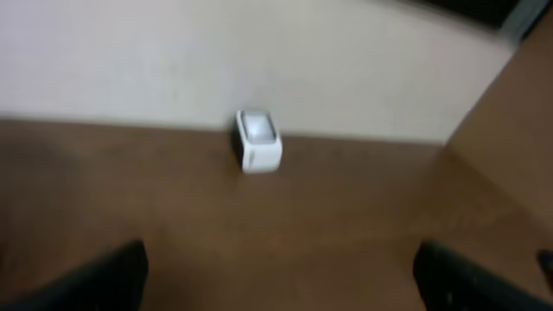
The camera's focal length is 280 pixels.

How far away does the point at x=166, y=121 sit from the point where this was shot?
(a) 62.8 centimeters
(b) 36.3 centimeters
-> a
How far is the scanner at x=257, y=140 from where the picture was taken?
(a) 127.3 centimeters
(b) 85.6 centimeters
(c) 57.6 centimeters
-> c
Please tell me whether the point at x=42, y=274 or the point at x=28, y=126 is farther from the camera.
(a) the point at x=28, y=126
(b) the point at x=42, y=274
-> a
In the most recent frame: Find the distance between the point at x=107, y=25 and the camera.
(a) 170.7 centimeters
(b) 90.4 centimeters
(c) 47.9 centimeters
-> c
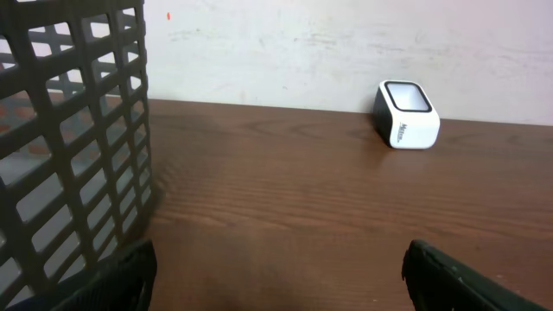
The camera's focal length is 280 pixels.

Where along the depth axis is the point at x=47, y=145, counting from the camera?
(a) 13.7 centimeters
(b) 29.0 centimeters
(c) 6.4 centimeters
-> a
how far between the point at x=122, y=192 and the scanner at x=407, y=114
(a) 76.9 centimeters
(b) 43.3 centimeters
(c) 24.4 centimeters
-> b
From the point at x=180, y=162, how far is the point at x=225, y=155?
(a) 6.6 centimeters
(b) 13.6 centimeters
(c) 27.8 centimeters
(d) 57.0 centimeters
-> a
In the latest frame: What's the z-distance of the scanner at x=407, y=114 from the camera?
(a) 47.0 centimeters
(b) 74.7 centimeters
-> a
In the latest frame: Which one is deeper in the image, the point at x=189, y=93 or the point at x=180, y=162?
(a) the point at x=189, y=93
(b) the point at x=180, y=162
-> a
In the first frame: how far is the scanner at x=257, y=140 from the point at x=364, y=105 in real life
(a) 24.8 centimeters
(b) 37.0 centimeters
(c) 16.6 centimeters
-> b
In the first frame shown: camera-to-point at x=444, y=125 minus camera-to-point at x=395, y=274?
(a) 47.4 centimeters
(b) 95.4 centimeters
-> a
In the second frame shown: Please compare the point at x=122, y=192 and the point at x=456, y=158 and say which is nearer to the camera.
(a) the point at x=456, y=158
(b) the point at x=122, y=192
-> b
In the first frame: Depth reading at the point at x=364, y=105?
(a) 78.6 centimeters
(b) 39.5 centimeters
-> a
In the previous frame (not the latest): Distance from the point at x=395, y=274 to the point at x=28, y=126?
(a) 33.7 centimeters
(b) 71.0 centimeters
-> b
